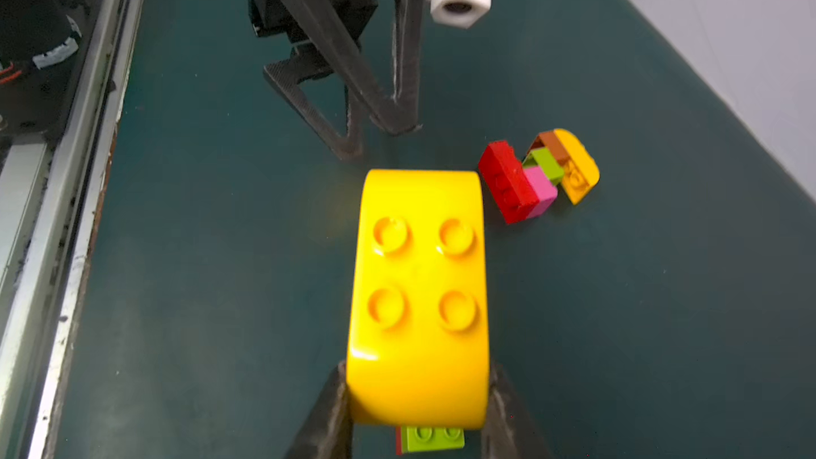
To aim directly at the yellow round-topped lego brick at pixel 419,296, the end effector must shift, in its own camera frame, up.
